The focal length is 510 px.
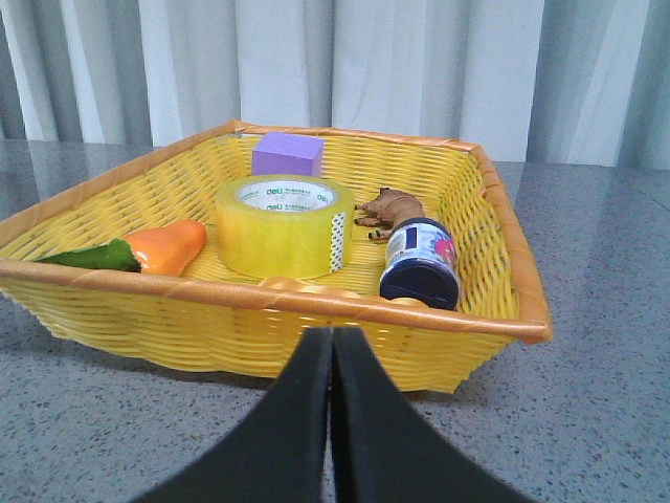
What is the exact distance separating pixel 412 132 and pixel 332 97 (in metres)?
0.123

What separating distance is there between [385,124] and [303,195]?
0.322m

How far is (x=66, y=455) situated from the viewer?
0.236m

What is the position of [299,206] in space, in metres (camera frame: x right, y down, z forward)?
(-0.028, -0.028, 0.448)

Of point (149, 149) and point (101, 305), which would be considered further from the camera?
point (149, 149)

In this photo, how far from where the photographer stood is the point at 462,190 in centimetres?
48.9

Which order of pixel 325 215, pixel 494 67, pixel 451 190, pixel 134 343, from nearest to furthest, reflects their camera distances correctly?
1. pixel 134 343
2. pixel 325 215
3. pixel 451 190
4. pixel 494 67

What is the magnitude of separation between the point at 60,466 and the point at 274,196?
10.41 inches

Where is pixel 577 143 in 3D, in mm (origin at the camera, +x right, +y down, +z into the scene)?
(337, -132, 711)

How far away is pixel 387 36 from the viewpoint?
672 mm

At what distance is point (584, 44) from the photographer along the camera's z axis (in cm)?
66.0

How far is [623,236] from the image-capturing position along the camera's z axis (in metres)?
0.494

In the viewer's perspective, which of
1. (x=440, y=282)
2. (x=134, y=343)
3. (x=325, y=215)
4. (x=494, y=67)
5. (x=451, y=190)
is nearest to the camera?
(x=134, y=343)

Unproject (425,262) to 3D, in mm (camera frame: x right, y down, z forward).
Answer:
(56, 14, 307)

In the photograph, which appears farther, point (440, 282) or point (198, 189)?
point (198, 189)

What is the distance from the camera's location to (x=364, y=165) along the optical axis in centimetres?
56.7

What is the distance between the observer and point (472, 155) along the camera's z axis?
0.535 meters

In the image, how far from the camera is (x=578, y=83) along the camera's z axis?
68.0 cm

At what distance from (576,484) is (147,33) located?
0.711 metres

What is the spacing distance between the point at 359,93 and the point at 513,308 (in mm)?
523

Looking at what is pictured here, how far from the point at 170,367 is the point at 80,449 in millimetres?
56

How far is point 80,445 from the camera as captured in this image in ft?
0.793

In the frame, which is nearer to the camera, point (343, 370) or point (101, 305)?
point (343, 370)
